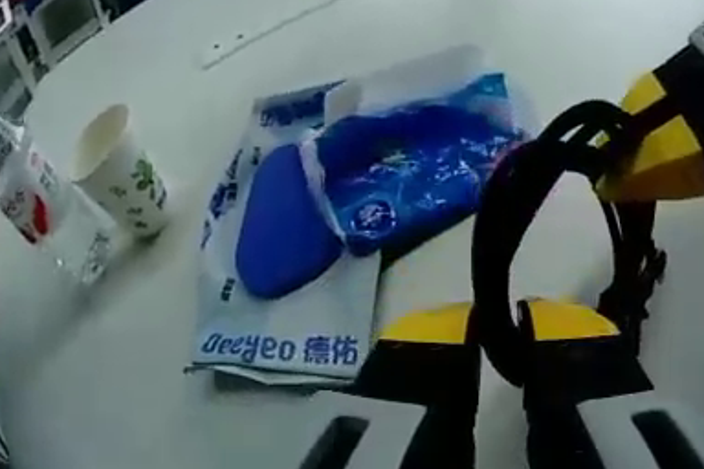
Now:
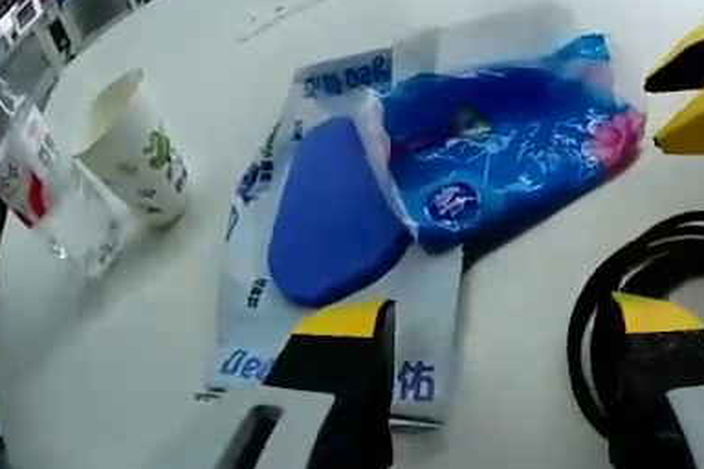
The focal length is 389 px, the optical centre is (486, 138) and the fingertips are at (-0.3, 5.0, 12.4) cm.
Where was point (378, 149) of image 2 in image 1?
[315, 176]
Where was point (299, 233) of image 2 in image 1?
[259, 241]
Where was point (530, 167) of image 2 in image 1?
[436, 186]
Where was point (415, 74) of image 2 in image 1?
[342, 117]
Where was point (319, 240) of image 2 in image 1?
[275, 246]
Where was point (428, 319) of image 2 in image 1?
[353, 305]
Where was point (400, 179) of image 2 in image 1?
[333, 198]
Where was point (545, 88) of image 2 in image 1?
[454, 121]
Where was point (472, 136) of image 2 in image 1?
[390, 163]
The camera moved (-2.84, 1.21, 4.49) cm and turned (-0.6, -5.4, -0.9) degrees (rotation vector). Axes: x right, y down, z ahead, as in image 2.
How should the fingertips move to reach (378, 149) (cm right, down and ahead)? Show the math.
In image 1: (315, 176)
Lens distortion: too large to triangulate
Depth by eye ≈ 15.1 cm
Right of the camera = (x - centre x) · depth / focal length = (378 - 486) · 15.1 / 389 = -4.2 cm
Down from the camera = (y - centre y) · depth / focal length = (149 - 138) · 15.1 / 389 = 0.4 cm
Offset = (right, down, depth) - fingertips = (-4.2, 0.4, 15.1) - (-0.3, 5.0, 12.4) = (-3.9, -4.6, 2.7) cm
Between the fingers? no
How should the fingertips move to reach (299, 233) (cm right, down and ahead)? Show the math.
In image 1: (259, 241)
Lens distortion: too large to triangulate
Depth by eye ≈ 16.4 cm
Right of the camera ≈ -8.8 cm
Down from the camera ≈ 4.5 cm
Offset = (right, down, depth) - fingertips = (-8.8, 4.5, 16.4) - (-0.3, 5.0, 12.4) = (-8.5, -0.5, 4.0) cm
Between the fingers? no
